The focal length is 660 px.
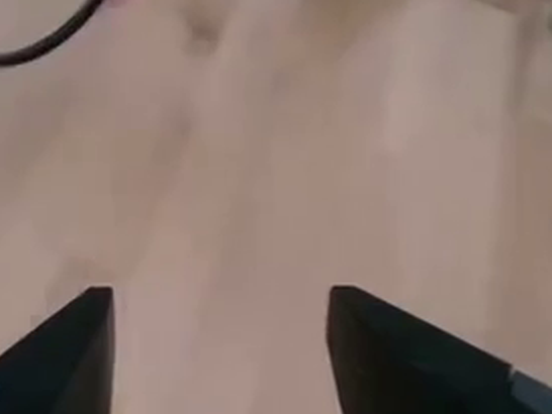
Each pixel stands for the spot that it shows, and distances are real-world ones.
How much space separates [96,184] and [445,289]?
253 mm

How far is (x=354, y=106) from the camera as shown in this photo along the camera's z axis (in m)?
0.529

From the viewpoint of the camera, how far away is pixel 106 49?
48.8cm

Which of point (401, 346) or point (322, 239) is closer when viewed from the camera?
point (401, 346)

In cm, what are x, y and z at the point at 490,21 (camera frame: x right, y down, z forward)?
(18.4, -16.4, 61.2)

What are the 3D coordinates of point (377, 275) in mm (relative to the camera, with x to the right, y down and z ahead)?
(67, 47, 468)

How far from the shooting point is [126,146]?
0.457 meters

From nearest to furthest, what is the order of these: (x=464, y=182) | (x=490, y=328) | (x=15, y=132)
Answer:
(x=15, y=132)
(x=490, y=328)
(x=464, y=182)

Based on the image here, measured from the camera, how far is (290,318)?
0.435 metres

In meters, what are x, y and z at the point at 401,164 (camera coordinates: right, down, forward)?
(0.091, -0.032, 0.516)

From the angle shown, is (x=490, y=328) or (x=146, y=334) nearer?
(x=146, y=334)

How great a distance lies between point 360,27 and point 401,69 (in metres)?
0.050

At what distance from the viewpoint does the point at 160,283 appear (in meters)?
0.420

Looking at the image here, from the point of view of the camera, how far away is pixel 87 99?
46.4 centimetres

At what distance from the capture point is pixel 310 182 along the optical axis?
486 mm

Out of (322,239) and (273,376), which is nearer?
(273,376)

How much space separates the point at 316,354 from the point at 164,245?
0.397ft

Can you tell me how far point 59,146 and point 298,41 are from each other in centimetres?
21.7

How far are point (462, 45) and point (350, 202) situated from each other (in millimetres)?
197

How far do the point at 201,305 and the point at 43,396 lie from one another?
36.1 centimetres

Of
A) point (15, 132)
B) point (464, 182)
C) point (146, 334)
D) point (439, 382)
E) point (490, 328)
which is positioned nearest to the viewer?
point (439, 382)

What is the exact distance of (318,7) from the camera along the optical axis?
0.566m

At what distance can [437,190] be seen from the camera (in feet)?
1.686
